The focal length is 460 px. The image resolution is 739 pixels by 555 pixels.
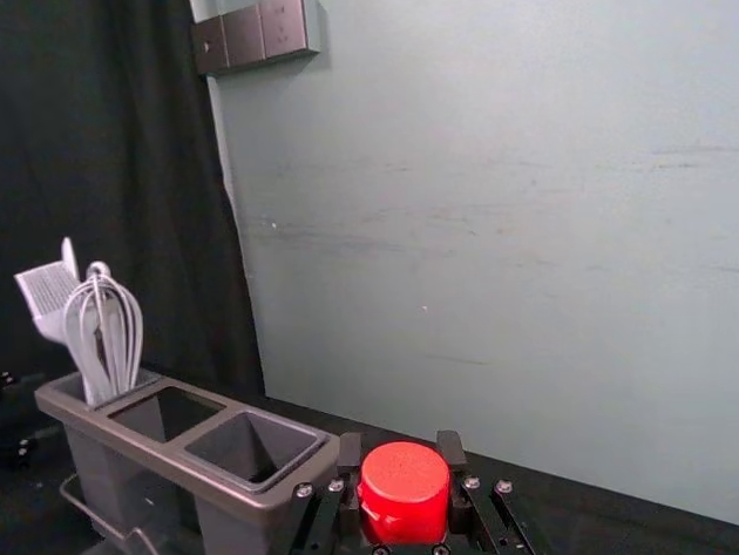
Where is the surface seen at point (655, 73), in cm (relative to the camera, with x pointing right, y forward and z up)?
(34.5, 55.6, 24.7)

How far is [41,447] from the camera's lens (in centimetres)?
52.4

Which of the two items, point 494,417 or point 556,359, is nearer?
point 556,359

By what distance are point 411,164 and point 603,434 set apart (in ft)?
1.69

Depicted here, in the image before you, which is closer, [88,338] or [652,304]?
[88,338]

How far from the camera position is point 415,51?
2.263ft

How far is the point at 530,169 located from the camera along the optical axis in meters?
0.66

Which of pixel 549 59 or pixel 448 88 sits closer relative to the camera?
pixel 549 59

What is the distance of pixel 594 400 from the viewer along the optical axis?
0.70 meters

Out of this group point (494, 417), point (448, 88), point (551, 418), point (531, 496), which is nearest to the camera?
point (531, 496)

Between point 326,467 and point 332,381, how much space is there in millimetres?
747

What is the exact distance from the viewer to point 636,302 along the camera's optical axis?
2.083 feet

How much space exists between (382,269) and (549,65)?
1.325ft

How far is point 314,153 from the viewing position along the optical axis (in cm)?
82.9

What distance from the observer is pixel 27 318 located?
30.78 inches

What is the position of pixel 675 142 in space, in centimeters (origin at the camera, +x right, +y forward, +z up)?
(37.5, 56.5, 16.6)

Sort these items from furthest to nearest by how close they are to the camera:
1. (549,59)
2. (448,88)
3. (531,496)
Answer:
(448,88) → (549,59) → (531,496)

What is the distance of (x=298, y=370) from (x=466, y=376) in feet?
1.25

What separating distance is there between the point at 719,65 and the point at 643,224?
0.19 m

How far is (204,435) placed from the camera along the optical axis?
25.0 cm

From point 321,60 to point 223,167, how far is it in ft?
0.99

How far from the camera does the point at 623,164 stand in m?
0.60

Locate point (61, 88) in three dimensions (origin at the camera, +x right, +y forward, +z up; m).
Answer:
(-0.509, 0.754, 0.312)
